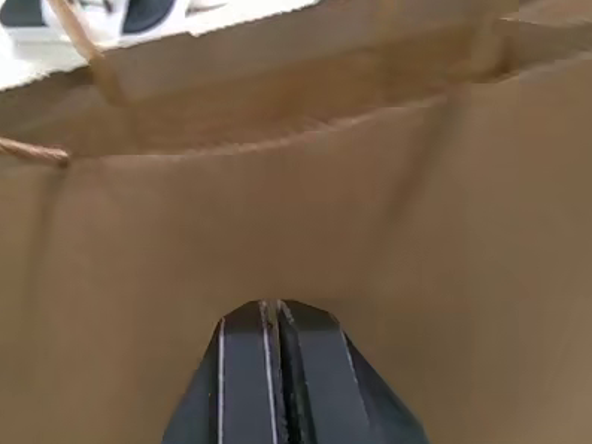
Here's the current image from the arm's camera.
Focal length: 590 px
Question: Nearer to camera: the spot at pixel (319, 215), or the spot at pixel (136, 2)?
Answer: The spot at pixel (319, 215).

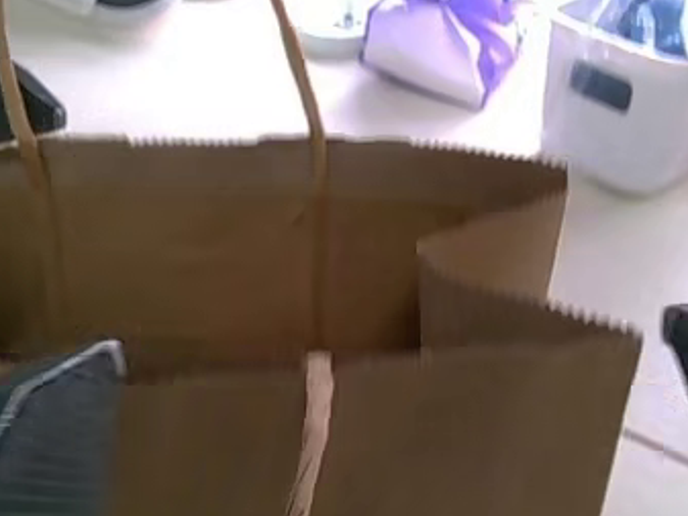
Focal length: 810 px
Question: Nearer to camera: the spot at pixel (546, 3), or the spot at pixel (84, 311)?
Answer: The spot at pixel (84, 311).

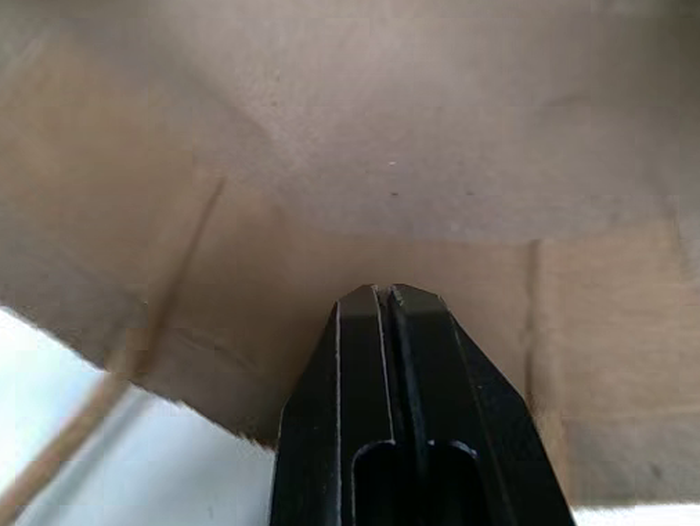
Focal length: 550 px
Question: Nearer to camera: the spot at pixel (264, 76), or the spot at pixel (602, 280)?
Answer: The spot at pixel (602, 280).

